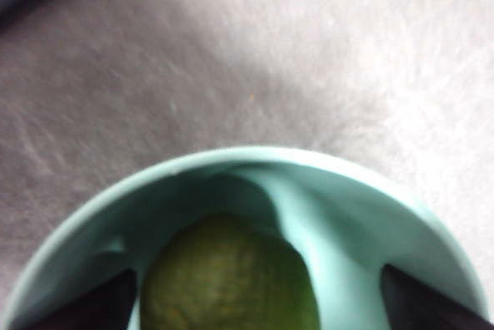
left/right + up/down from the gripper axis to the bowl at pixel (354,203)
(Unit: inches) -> 1.2 in to the right; 0.9 in up.
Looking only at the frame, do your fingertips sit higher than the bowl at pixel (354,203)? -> No.
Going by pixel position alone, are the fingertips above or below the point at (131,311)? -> Above.
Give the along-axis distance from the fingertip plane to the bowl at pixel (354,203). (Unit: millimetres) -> Roughly 10 mm.
